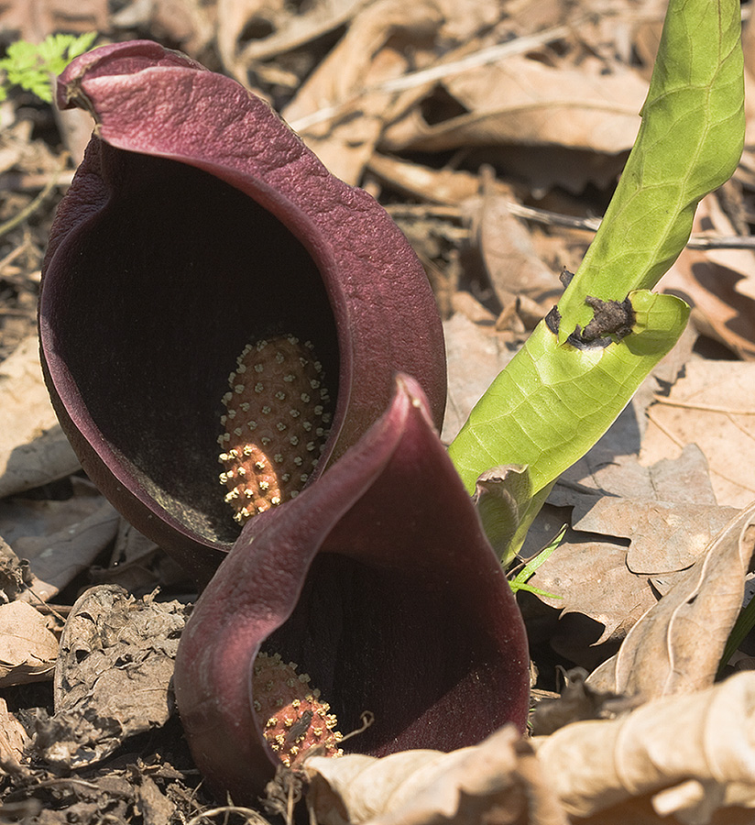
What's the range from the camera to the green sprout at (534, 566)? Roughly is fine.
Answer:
11 in
